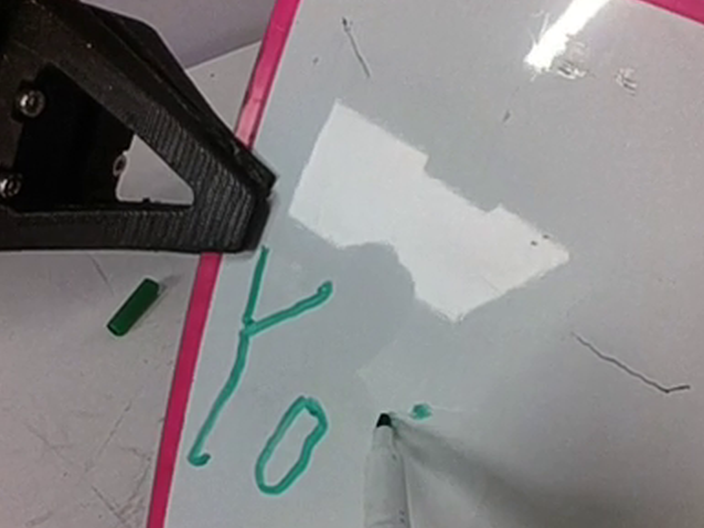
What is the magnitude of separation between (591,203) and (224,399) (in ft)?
0.312

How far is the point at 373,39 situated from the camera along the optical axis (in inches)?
4.80

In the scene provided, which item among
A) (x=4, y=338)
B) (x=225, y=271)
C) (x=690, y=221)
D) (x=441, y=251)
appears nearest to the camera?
(x=690, y=221)

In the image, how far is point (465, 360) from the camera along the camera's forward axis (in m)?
0.123

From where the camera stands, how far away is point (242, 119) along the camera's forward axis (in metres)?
0.137

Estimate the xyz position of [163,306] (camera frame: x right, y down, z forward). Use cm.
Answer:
(-12.2, 2.6, 39.6)

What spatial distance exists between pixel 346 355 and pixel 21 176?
0.303ft

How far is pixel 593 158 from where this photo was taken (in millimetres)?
108

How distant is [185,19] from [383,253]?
577mm

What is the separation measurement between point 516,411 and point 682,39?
7.9cm

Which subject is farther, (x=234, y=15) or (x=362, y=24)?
(x=234, y=15)

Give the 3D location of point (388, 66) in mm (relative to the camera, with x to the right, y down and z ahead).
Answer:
(7, -39, 122)

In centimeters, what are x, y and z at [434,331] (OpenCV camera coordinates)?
(1.6, 1.4, 12.5)

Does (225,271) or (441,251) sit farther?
(225,271)

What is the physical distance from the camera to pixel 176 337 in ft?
1.245

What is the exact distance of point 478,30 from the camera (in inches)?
4.46

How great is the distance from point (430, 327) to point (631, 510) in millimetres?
56

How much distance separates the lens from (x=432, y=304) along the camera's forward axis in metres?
0.124

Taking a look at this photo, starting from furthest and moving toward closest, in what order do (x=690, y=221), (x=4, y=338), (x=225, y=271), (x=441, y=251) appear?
(x=4, y=338)
(x=225, y=271)
(x=441, y=251)
(x=690, y=221)

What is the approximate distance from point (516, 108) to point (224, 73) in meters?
0.517

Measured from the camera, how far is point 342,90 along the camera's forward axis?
0.126 metres

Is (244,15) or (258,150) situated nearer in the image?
(258,150)

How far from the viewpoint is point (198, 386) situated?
15.1cm
